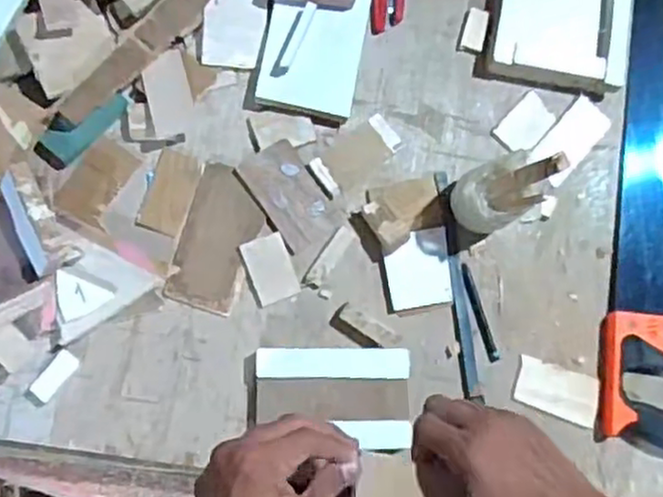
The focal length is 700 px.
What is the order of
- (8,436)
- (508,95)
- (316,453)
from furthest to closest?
1. (508,95)
2. (8,436)
3. (316,453)

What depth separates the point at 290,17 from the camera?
2.271 feet

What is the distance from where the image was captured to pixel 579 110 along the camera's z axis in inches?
28.55

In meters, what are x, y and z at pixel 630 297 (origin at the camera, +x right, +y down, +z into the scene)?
(0.301, 0.048, 0.707)

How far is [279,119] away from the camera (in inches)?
27.57

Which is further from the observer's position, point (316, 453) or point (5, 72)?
point (5, 72)

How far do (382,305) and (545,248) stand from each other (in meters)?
0.180

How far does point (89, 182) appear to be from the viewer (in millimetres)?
680

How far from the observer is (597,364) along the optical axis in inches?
27.82

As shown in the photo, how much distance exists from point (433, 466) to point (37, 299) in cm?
38.3

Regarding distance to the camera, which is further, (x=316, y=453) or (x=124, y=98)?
(x=124, y=98)

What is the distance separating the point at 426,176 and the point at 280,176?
0.497 ft

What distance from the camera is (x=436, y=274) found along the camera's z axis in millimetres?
700

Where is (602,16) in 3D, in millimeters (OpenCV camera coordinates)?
(284, -244, 725)

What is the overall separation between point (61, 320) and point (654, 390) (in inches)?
22.71

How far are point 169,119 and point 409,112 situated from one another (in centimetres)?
24.5

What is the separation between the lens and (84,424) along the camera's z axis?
0.664 meters

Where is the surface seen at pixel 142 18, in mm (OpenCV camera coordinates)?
(-180, -219, 655)

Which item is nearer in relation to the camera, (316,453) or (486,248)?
(316,453)

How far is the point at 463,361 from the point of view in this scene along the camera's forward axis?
69.8 cm

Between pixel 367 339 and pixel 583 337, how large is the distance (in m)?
0.222

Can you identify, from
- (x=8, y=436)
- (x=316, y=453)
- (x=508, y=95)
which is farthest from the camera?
(x=508, y=95)

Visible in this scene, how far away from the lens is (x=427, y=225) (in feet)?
2.303
